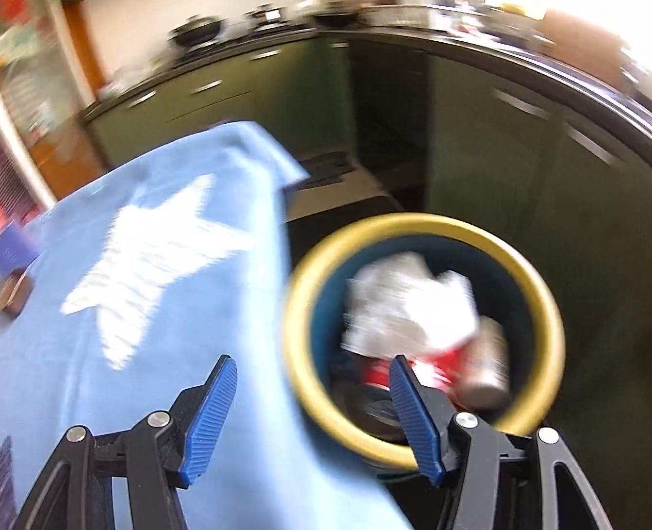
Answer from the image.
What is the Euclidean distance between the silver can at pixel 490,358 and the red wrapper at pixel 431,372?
roughly 66 mm
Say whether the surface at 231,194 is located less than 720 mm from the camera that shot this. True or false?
true
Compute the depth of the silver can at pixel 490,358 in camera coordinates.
roughly 231 mm
